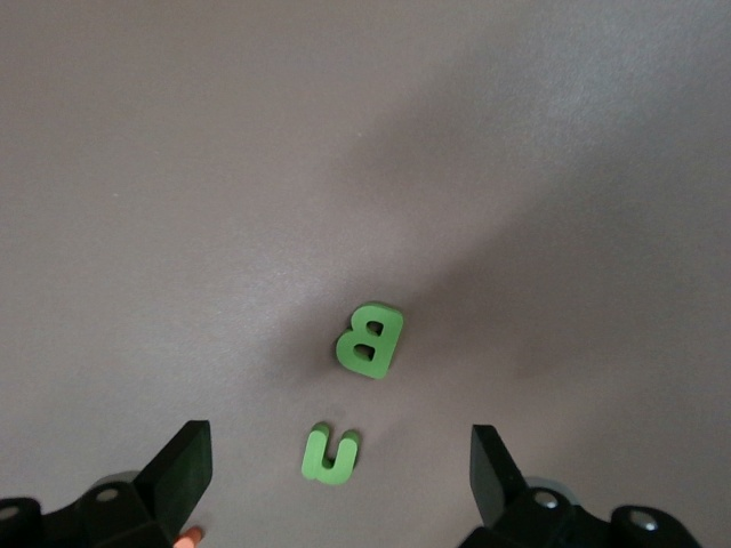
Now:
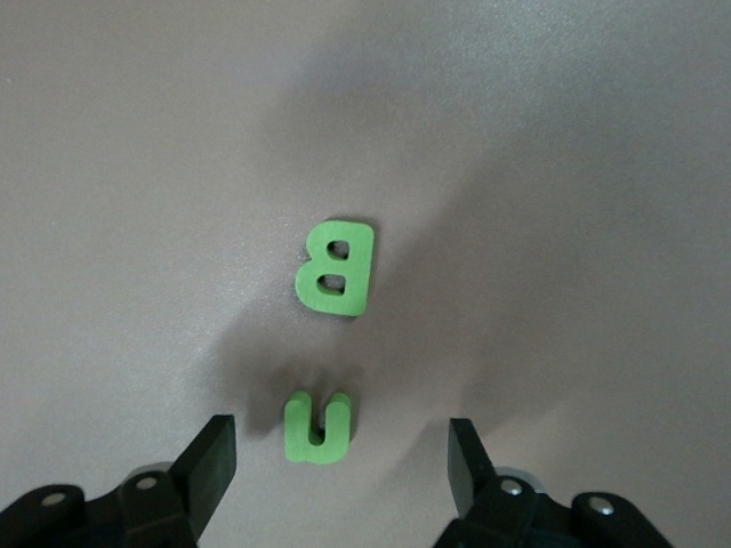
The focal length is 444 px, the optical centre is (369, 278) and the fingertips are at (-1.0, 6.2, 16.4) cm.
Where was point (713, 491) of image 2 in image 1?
out of view
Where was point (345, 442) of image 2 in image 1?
[349, 469]
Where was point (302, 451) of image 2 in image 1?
[314, 471]
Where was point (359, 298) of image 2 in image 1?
[382, 366]
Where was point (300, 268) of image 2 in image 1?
[343, 335]
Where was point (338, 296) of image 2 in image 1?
[367, 361]
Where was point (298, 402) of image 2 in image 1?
[319, 433]
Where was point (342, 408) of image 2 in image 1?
[351, 443]
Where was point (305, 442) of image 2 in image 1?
[318, 465]
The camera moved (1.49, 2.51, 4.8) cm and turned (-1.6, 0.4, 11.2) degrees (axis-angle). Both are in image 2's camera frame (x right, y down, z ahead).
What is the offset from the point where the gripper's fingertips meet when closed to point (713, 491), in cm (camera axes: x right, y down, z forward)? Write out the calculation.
Match in image 1: out of view, so can't triangulate
Estimated depth ≈ 16.2 cm
Right of the camera ≈ 12.7 cm
Down from the camera ≈ 7.8 cm
Offset = (right, down, depth) - fingertips = (12.7, 7.8, 16.2) - (-1.0, 6.2, 16.4) = (13.7, 1.6, -0.2) cm
Would the fingertips close on that exact spot? no
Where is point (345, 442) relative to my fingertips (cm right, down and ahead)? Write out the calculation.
Match in image 1: (349, 469)
Lens distortion: small
Without the rotation = (349, 469) rotated by (1.6, -0.4, -11.2) degrees = (382, 455)
Shift in x = 382 - 345 = 37 px
Pixels from centre = 382 - 369 = 13 px
Depth = (focal length · move right - pixels from centre · move ahead) / shift = (444 · 1.49 - 13 · 4.8) / 37 = (661.56 - 62.4) / 37 = 599.16 / 37 = 16.2 cm
Right of the camera = (x - centre x) · depth / focal length = (345 - 369) · 16.2 / 444 = -0.9 cm
Down from the camera = (y - centre y) · depth / focal length = (442 - 278) · 16.2 / 444 = 6.0 cm
Offset = (right, down, depth) - fingertips = (-0.9, 6.0, 16.2) - (-1.0, 6.2, 16.4) = (0.1, -0.2, -0.2) cm
Would the fingertips close on that exact spot? yes
